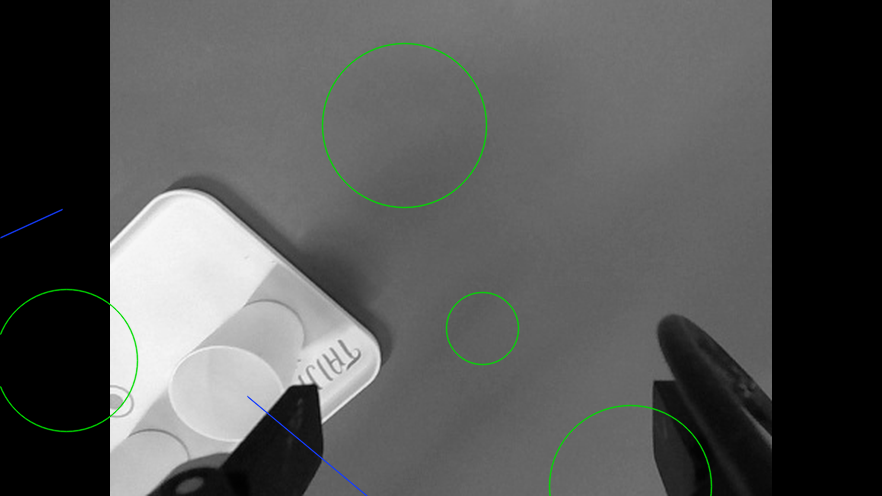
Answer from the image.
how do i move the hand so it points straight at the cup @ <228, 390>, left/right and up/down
left 7.5 inches; down 4.2 inches
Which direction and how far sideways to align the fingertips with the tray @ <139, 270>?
left 11.2 inches
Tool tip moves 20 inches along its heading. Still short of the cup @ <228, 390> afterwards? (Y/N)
N
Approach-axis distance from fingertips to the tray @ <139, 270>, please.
10.6 inches
